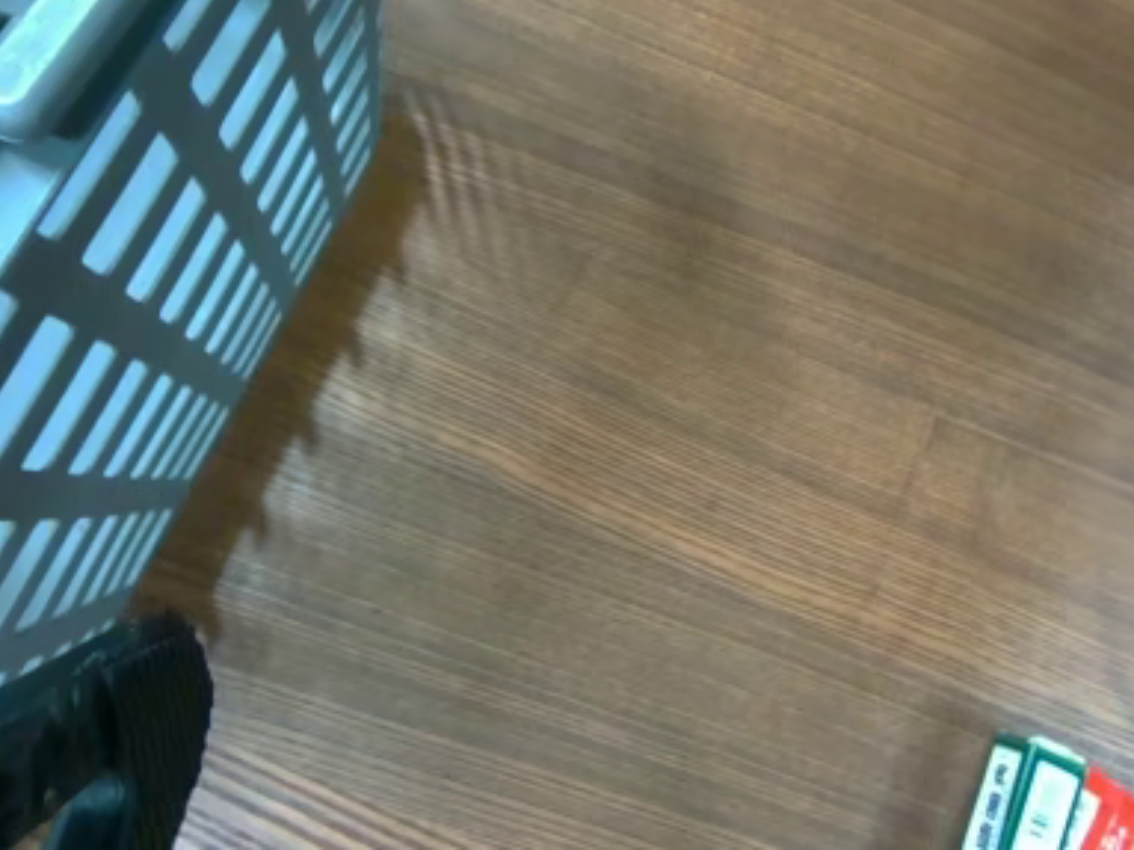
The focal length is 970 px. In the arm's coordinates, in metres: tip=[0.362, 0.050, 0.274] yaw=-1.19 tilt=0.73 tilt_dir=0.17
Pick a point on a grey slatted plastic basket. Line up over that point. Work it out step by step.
Grey slatted plastic basket: at (57, 75)
Going straight down, the gripper lands at: (545, 589)
Offset right in the picture ≈ -0.074 m
Offset up in the picture ≈ 0.066 m
Picture right, in the arm's axes = (cos(yaw), sin(yaw)) = (cos(-1.19), sin(-1.19)) = (0.372, -0.928)
Picture up, in the arm's axes = (-sin(yaw), cos(yaw)) = (0.928, 0.372)
Move = offset right · picture right + offset up · picture up = -0.074 · (0.372, -0.928) + 0.066 · (0.928, 0.372) = (0.034, 0.093) m
New position = tip + move = (0.362, 0.050) + (0.034, 0.093) = (0.396, 0.143) m
Length of the move = √(0.034² + 0.093²) = 0.099 m
Lined up to begin with (within 0.02 m)? 0.099 ≥ 0.02, so no
